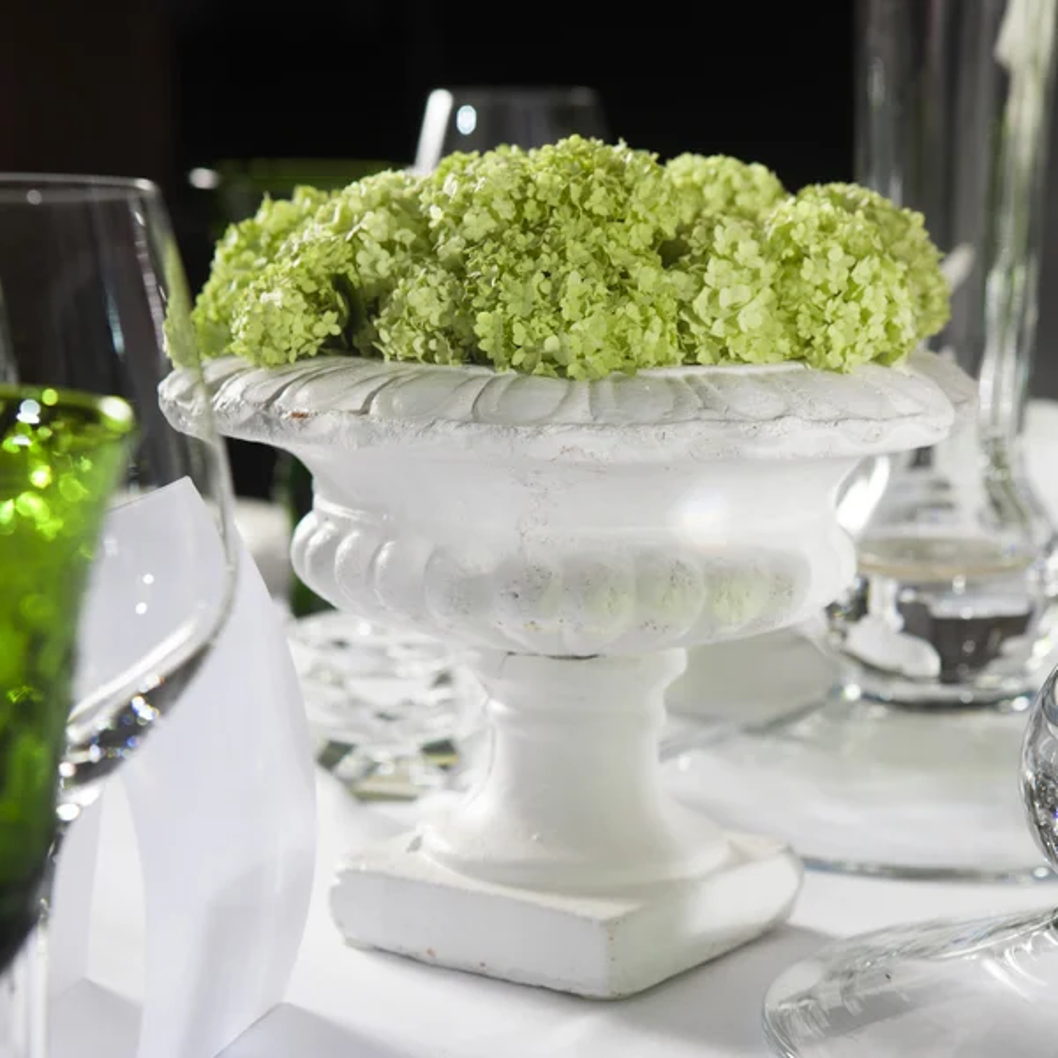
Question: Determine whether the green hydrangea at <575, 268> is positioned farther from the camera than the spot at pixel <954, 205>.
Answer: No

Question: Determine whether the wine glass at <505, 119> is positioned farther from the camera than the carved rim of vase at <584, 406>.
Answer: Yes

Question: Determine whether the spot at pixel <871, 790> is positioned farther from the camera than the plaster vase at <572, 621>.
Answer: Yes

